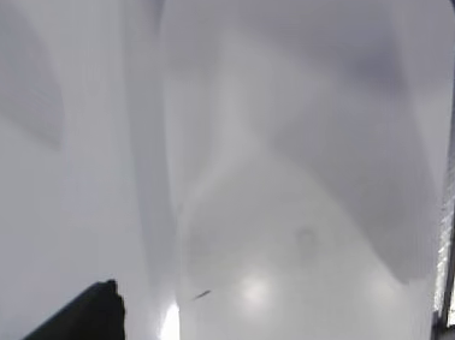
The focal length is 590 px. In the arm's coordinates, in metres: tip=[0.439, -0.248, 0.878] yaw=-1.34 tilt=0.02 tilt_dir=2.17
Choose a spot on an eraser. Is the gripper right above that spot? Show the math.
Eraser: at (309, 203)
Where the gripper would land: (288, 276)
Gap right in the picture ≈ 0.005 m
Gap up in the picture ≈ 0.017 m
Picture right, in the arm's axes = (cos(yaw), sin(yaw)) = (cos(-1.34), sin(-1.34)) = (0.229, -0.973)
Picture up, in the arm's axes = (-sin(yaw), cos(yaw)) = (0.973, 0.229)
Move = gap right × picture right + gap up × picture up = 0.005 × (0.229, -0.973) + 0.017 × (0.973, 0.229) = (0.018, -0.001) m
Goal = tip + move = (0.439, -0.248) + (0.018, -0.001) = (0.457, -0.249) m
Length of the move = √(0.018² + (-0.001)²) = 0.018 m
Lined up (within 0.02 m)? 0.018 < 0.02, so yes
